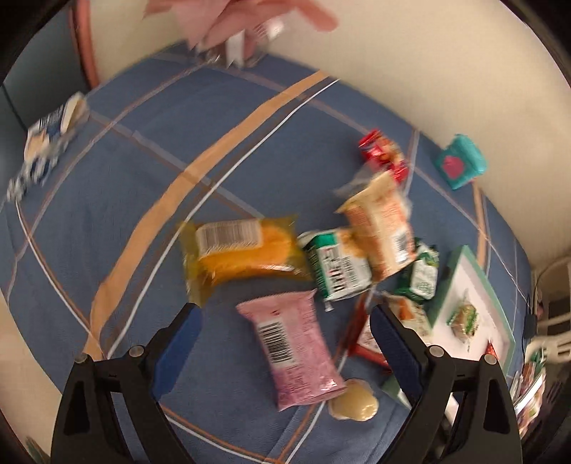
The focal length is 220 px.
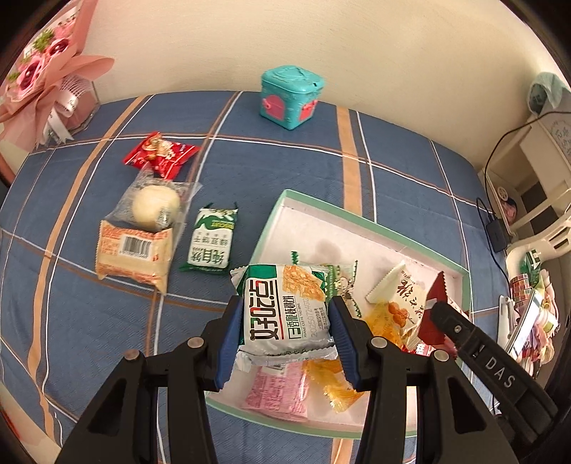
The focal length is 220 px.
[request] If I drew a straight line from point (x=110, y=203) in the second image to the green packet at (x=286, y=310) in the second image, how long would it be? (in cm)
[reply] about 27.9cm
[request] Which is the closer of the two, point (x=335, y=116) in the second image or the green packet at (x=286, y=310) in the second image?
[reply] the green packet at (x=286, y=310) in the second image
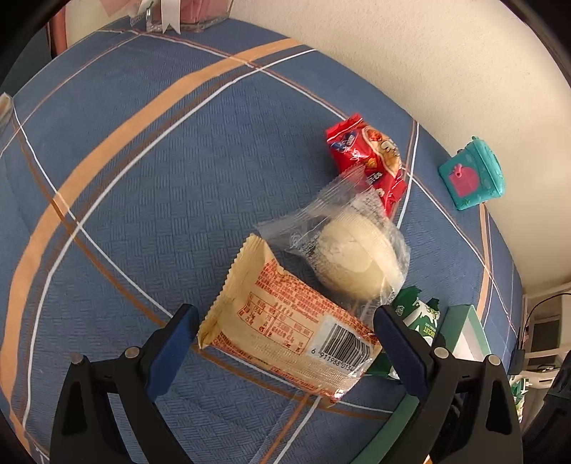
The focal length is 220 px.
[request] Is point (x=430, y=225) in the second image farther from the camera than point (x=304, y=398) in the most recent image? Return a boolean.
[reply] true
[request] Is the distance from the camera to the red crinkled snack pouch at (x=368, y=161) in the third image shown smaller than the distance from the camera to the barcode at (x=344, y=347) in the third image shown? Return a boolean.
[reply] false
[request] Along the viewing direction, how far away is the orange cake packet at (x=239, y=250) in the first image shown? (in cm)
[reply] about 15.9cm
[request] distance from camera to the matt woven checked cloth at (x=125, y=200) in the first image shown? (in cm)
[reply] about 19.3cm
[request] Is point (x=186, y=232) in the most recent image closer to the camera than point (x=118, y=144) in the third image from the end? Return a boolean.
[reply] true
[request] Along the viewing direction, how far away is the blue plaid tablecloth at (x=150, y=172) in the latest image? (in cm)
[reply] about 12.3cm
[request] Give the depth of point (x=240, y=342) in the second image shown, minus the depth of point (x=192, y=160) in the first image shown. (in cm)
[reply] -12.2cm
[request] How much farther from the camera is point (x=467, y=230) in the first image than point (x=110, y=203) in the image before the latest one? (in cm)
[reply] 5.9cm
